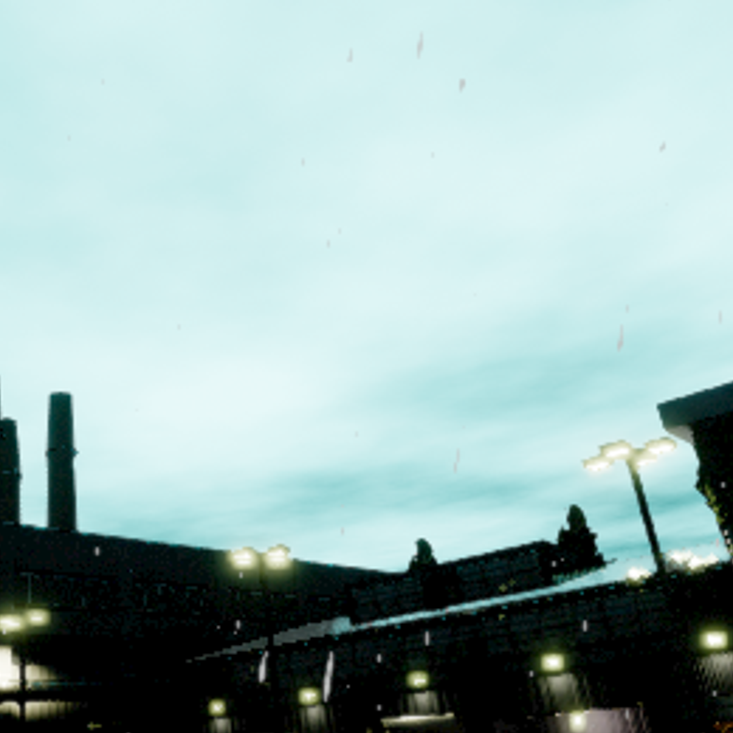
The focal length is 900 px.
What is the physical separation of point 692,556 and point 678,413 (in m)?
16.2

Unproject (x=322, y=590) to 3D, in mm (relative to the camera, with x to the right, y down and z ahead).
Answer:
(-3702, 16338, 64986)

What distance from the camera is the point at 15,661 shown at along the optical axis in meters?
42.8

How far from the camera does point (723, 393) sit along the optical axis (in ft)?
83.3

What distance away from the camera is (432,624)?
40.0m

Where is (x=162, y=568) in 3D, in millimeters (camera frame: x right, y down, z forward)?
(-12607, 12397, 52953)

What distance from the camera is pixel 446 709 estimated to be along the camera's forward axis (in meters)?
38.7

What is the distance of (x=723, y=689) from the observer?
33.4 meters

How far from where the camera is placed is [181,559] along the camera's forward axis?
2147 inches

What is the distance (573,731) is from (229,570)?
2623 centimetres

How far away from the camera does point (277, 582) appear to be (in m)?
61.3

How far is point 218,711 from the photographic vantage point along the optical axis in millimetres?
45496

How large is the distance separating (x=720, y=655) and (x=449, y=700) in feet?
35.4

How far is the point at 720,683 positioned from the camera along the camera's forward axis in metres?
33.5

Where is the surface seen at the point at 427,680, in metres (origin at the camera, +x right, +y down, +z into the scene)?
(2.15, 13.55, 39.50)

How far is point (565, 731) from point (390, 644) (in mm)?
7754
